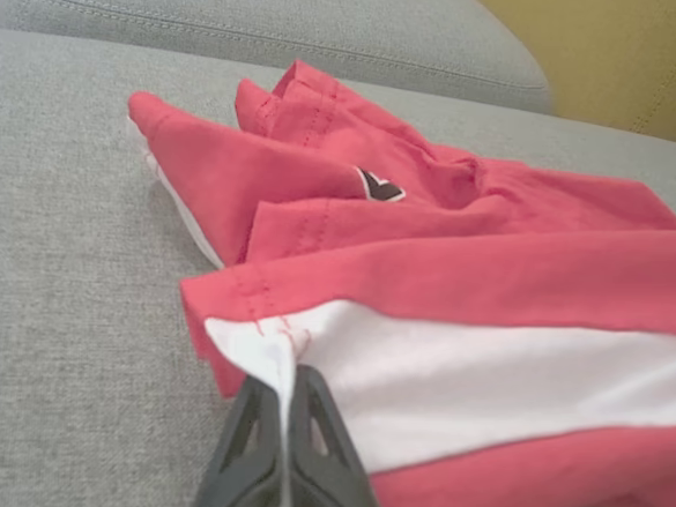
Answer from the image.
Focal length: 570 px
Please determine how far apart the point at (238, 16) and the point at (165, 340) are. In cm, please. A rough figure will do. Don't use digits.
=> Forty-one centimetres
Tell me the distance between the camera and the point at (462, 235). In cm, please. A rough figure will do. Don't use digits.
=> Seventeen centimetres
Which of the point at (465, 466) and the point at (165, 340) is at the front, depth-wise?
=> The point at (465, 466)
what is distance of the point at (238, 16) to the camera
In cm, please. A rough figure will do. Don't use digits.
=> Forty-nine centimetres
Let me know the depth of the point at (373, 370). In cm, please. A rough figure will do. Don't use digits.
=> Twelve centimetres
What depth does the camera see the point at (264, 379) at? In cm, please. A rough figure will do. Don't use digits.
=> Nine centimetres
